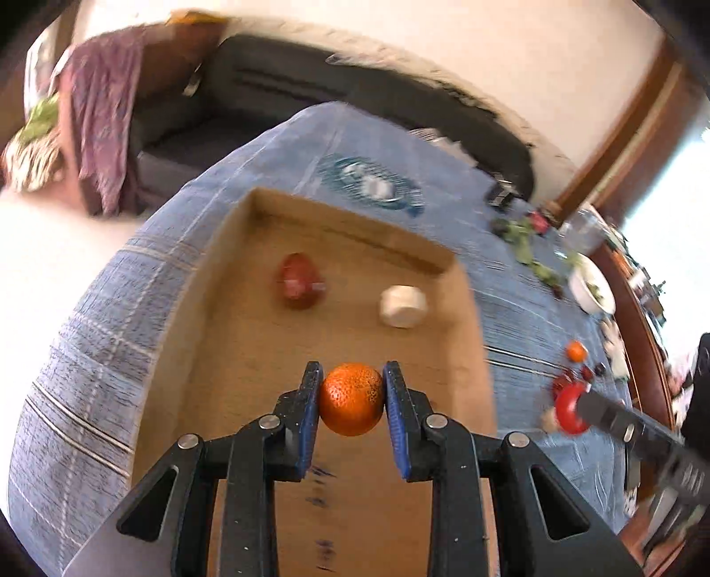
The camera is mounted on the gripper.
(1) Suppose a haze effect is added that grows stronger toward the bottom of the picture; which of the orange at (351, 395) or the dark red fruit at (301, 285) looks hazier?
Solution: the orange
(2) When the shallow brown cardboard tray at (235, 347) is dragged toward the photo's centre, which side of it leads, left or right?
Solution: right
